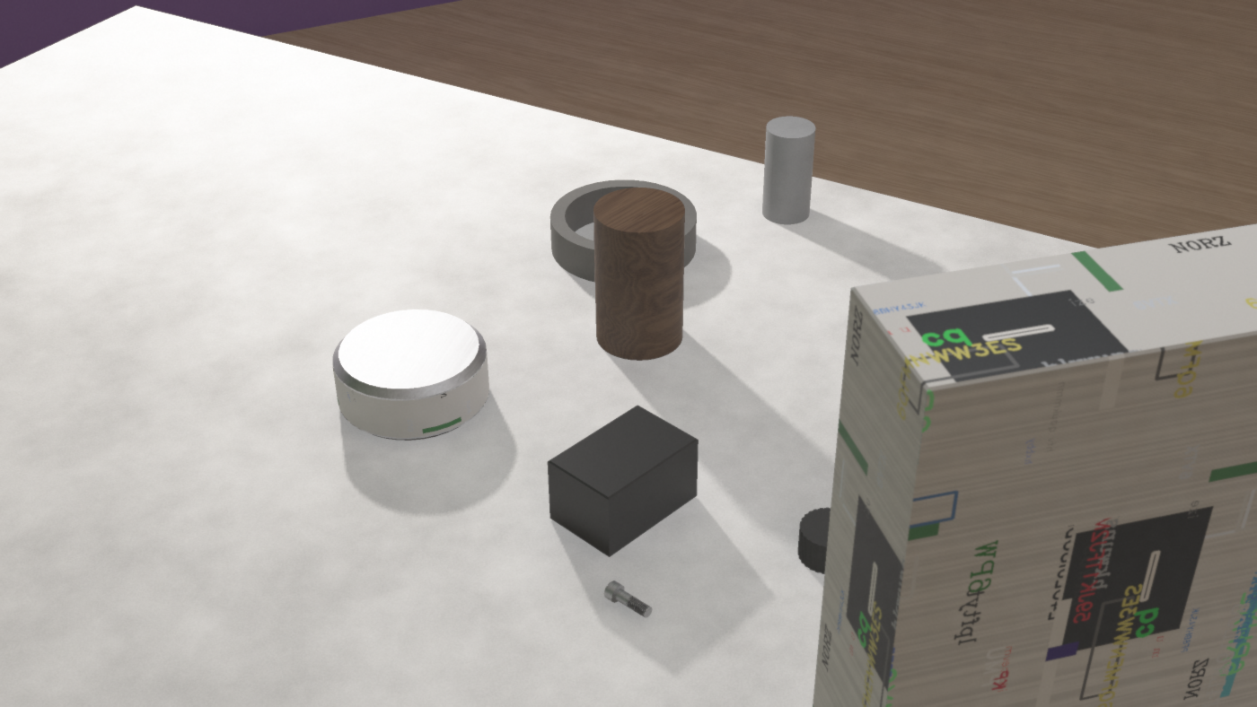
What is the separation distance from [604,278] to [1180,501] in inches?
18.49

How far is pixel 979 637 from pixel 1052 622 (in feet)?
0.080

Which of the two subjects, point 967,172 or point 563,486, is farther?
point 967,172

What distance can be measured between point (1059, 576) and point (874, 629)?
0.186 feet

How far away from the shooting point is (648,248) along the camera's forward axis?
85.1 centimetres

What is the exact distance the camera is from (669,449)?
2.502 ft

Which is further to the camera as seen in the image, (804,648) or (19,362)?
(19,362)

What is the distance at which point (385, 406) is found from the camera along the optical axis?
0.816 meters

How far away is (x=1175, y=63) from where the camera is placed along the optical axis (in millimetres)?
3143

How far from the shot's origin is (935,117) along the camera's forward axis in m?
2.942

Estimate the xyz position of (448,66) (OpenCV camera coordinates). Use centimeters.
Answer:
(-37.2, -59.2, 315.0)

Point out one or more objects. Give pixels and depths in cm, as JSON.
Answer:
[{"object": "bolt", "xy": [626, 598], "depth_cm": 72.1}, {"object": "box", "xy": [622, 479], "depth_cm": 74.4}]

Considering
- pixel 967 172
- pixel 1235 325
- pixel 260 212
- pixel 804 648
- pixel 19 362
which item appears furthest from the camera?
pixel 967 172

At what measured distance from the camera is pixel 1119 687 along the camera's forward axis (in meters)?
0.488

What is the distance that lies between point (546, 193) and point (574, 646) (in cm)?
43.4

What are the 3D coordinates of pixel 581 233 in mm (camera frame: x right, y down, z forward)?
(-31, -80, 1015)

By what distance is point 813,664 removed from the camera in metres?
0.695

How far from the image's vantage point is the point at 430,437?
0.833 meters
